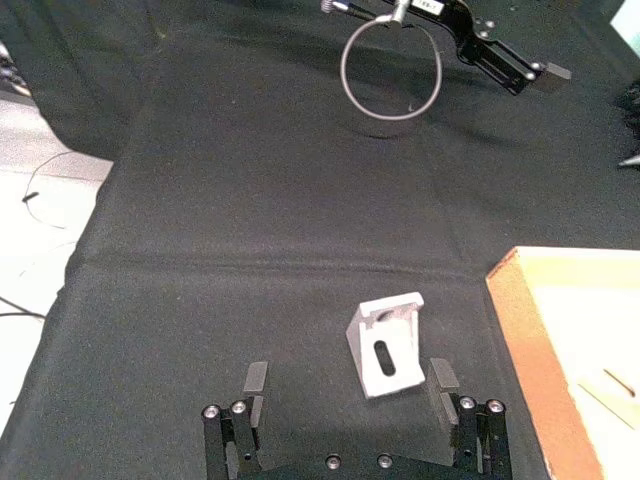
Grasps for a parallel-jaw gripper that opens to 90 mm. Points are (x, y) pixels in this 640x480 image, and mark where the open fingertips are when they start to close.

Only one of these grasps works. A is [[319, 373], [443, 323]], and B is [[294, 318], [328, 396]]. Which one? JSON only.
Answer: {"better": "A", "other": "misses"}

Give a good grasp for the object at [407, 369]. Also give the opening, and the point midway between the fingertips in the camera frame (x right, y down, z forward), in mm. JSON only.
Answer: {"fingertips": [[330, 360], [423, 313]], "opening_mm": 67, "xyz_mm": [35, 55, 226]}

